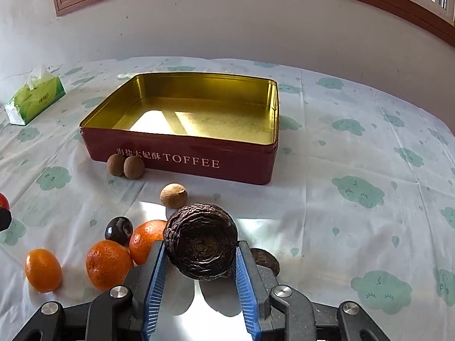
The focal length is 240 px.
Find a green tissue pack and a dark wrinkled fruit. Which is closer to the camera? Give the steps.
Green tissue pack: at (42, 89), depth: about 41.2 cm
Dark wrinkled fruit: at (199, 235), depth: about 11.0 cm
Depths: 11.0 < 41.2
Answer: dark wrinkled fruit
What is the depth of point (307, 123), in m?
0.32
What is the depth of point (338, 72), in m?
0.53
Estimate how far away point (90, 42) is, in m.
0.73
